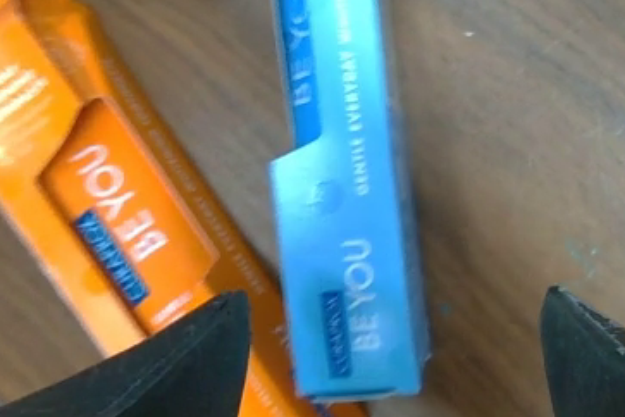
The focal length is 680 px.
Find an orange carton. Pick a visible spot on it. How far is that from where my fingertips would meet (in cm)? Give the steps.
Where the fingertips would meet: pixel (393, 306), depth ≈ 14.9 cm
Orange carton: pixel (38, 102), depth ≈ 19.2 cm
Ahead = object depth - fingertip depth = 19.2 - 14.9 = 4.3 cm
Right of the fingertips ≈ -10.2 cm
Down from the fingertips ≈ -5.3 cm
Total distance = sqrt(ahead^2 + right^2 + down^2) = sqrt(4.3^2 + (-10.2)^2 + (-5.3)^2) = 12.3 cm
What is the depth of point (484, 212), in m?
0.20
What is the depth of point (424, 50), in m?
0.20
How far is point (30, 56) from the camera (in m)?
0.19
